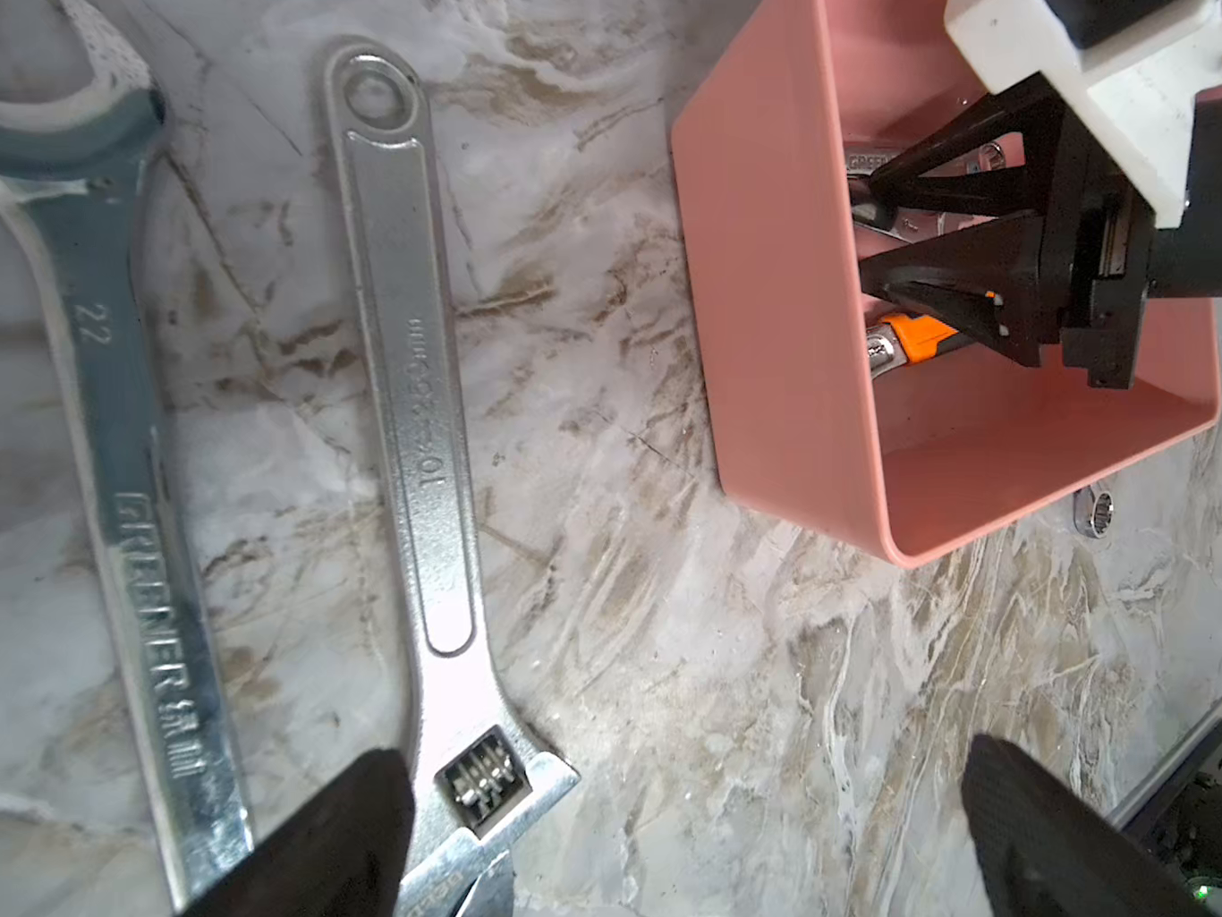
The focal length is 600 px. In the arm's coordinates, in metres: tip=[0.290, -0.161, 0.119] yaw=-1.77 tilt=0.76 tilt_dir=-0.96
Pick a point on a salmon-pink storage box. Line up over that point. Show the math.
Salmon-pink storage box: pixel (770, 293)
Spot straight below the gripper: (501, 625)
Error right in the picture ≈ 0.061 m
Error up in the picture ≈ 0.092 m
Picture right, in the arm's axes = (cos(yaw), sin(yaw)) = (cos(-1.77), sin(-1.77)) = (-0.198, -0.980)
Picture up, in the arm's axes = (-sin(yaw), cos(yaw)) = (0.980, -0.198)
Move = error right × picture right + error up × picture up = 0.061 × (-0.198, -0.980) + 0.092 × (0.980, -0.198) = (0.078, -0.078) m
Goal = tip + move = (0.290, -0.161) + (0.078, -0.078) = (0.368, -0.239) m
Length of the move = √(0.078² + (-0.078)²) = 0.110 m
Already lined up (within 0.02 m)? 0.110 ≥ 0.02, so no
